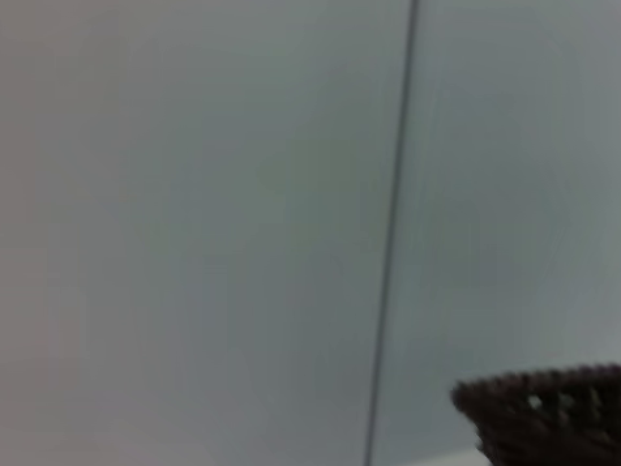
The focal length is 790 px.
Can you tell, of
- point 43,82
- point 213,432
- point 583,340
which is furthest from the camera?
point 583,340

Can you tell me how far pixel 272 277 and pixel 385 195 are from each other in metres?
0.096

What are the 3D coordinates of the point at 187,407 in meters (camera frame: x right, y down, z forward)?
(-0.072, 0.102, 0.468)

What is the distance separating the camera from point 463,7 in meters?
0.507

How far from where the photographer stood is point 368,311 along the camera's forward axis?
1.754ft

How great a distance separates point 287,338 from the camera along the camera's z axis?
1.645ft

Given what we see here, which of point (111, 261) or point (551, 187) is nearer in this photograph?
point (111, 261)

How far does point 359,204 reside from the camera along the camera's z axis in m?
0.510

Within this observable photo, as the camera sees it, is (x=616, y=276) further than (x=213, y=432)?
Yes

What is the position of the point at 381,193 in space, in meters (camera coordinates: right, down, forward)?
(0.046, -0.026, 0.518)

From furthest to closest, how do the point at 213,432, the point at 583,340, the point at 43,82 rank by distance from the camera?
the point at 583,340 → the point at 213,432 → the point at 43,82

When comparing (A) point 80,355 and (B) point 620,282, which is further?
(B) point 620,282

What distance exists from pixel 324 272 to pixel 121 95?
0.578 feet

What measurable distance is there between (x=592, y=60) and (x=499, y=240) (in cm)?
14.7

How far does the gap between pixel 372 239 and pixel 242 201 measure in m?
0.105

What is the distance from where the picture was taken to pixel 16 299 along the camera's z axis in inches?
15.57

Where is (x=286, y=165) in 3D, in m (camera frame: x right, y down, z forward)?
(-0.014, -0.040, 0.471)

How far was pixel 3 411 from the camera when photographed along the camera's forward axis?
0.404 metres

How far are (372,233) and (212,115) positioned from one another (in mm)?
145

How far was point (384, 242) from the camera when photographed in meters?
0.529

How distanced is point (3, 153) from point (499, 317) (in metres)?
0.383

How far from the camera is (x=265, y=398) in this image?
1.642ft

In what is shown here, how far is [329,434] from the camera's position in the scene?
1.762ft
